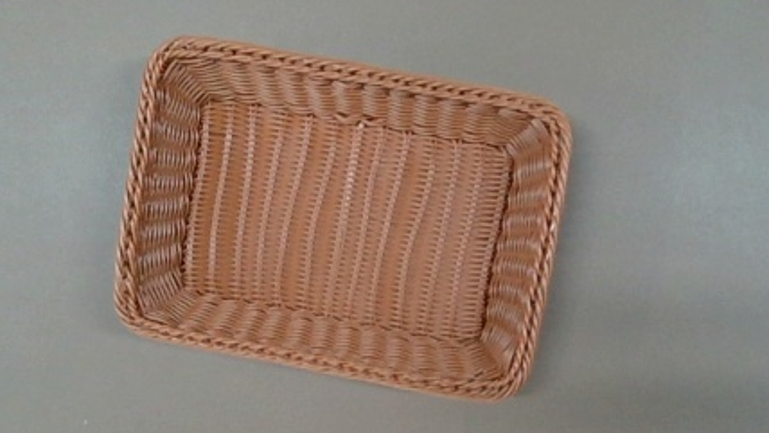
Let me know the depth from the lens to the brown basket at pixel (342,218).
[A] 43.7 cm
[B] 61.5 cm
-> B
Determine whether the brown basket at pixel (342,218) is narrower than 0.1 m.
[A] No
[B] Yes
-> A
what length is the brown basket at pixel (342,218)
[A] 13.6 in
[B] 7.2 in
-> A
